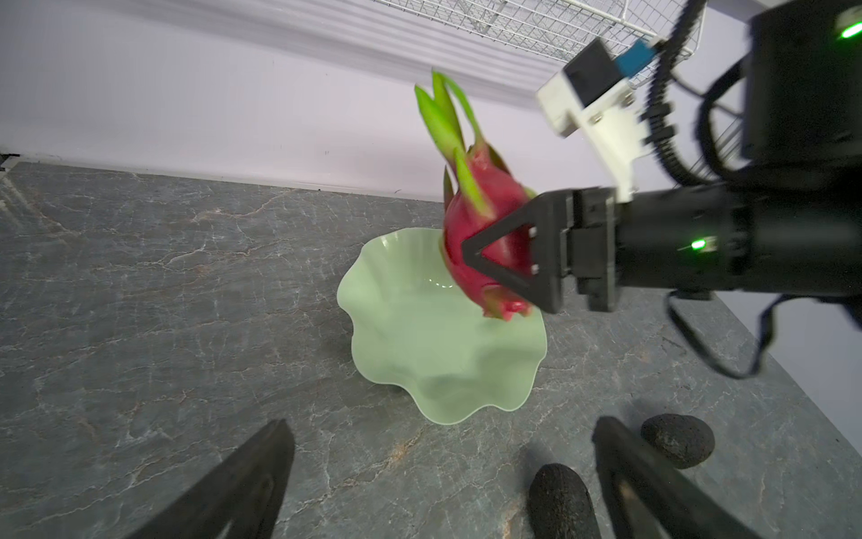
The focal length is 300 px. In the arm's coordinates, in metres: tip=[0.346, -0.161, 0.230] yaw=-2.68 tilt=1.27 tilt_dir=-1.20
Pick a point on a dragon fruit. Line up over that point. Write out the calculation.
Dragon fruit: at (489, 195)
Where the gripper would land: (357, 535)
Offset right in the image ≈ 0.046 m
Offset up in the image ≈ 0.159 m
Image right, in the arm's axes = (cos(yaw), sin(yaw)) = (cos(-2.68), sin(-2.68)) = (-0.895, -0.445)
Image up, in the arm's axes = (-sin(yaw), cos(yaw)) = (0.445, -0.895)
Move = offset right · image right + offset up · image up = 0.046 · (-0.895, -0.445) + 0.159 · (0.445, -0.895) = (0.030, -0.163) m
Target = tip + move = (0.346, -0.161) + (0.030, -0.163) = (0.376, -0.324) m
Length of the move = √(0.030² + (-0.163)²) = 0.166 m
Lined up before moving (within 0.02 m)? 0.166 ≥ 0.02, so no
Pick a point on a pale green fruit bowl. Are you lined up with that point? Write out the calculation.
Pale green fruit bowl: at (465, 360)
Where the gripper would land: (357, 535)
Offset right in the image ≈ 0.097 m
Offset up in the image ≈ 0.148 m
Image right, in the arm's axes = (cos(yaw), sin(yaw)) = (cos(-2.68), sin(-2.68)) = (-0.895, -0.445)
Image up, in the arm's axes = (-sin(yaw), cos(yaw)) = (0.445, -0.895)
Move = offset right · image right + offset up · image up = 0.097 · (-0.895, -0.445) + 0.148 · (0.445, -0.895) = (-0.021, -0.176) m
Target = tip + move = (0.346, -0.161) + (-0.021, -0.176) = (0.325, -0.337) m
Length of the move = √((-0.021)² + (-0.176)²) = 0.177 m
Lined up (within 0.02 m)? 0.177 ≥ 0.02, so no
